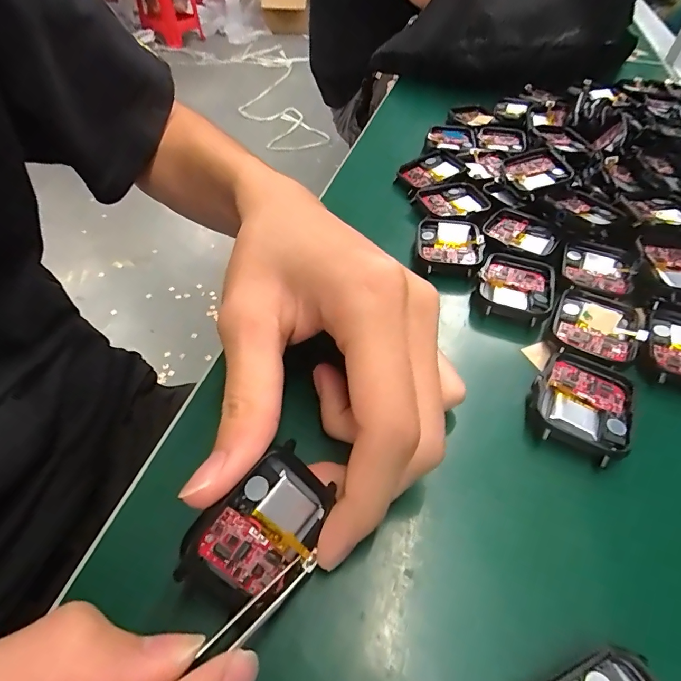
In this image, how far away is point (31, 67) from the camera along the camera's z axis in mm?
215

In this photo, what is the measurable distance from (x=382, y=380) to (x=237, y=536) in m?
0.064

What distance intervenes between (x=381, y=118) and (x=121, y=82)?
0.248 meters

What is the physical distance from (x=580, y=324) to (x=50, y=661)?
0.738 ft

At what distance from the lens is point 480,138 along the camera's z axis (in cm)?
33.1

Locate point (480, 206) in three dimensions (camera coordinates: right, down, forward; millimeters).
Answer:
(90, -86, 265)

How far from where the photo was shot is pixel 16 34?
202 millimetres

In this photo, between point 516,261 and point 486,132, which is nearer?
point 516,261

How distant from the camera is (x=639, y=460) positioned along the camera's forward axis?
0.212m

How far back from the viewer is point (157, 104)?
11.42 inches

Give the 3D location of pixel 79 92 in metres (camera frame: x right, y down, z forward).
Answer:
(-0.154, -0.147, 0.242)

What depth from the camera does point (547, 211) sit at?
25.6 cm

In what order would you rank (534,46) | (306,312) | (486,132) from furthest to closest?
(534,46), (486,132), (306,312)

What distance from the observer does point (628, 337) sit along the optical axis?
0.192m

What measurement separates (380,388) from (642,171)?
27.2 cm

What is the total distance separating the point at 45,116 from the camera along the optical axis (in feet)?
0.764

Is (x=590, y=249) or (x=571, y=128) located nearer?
(x=590, y=249)

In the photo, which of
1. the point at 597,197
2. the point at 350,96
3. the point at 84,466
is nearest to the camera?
the point at 597,197

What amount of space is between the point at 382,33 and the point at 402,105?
1.865ft

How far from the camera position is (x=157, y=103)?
290mm

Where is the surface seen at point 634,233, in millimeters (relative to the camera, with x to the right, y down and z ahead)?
(165, -60, 230)

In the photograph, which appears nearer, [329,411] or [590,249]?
[329,411]

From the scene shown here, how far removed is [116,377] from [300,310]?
11.01 inches
